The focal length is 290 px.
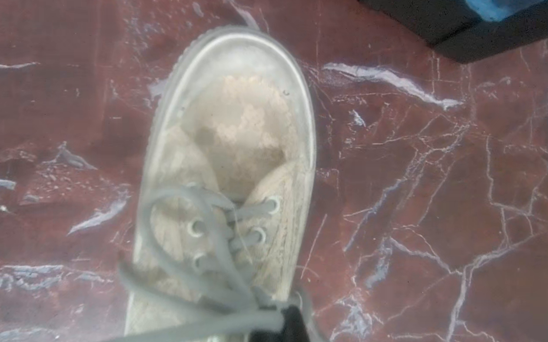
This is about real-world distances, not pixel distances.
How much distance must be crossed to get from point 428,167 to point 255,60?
169 mm

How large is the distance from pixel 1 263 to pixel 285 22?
0.220m

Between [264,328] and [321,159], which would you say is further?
[321,159]

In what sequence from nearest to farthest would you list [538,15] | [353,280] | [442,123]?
1. [538,15]
2. [353,280]
3. [442,123]

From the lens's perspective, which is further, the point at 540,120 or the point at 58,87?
the point at 540,120

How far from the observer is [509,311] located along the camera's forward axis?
0.844ft

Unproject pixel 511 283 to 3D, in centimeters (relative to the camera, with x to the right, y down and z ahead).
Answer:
(20.6, 9.0, 25.8)

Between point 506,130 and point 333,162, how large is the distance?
6.88 inches

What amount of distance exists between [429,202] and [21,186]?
277mm

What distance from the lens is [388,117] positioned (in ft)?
0.753

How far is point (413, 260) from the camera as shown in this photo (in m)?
0.233

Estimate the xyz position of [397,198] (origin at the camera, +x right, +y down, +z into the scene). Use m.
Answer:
(0.097, 0.019, 0.230)

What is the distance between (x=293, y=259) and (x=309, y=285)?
68 millimetres

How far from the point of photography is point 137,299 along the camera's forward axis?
5.36 inches

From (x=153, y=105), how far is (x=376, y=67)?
167 millimetres

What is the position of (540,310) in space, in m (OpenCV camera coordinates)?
(0.238, 0.115, 0.267)

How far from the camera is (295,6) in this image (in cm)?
21.0

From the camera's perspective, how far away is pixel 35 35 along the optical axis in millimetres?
167

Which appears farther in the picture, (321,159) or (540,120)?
(540,120)

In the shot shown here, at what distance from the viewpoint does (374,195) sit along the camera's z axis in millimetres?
225

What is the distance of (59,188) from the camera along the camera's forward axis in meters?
0.170

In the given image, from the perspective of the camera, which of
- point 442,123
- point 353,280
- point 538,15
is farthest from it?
point 442,123

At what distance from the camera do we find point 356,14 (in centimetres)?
22.3
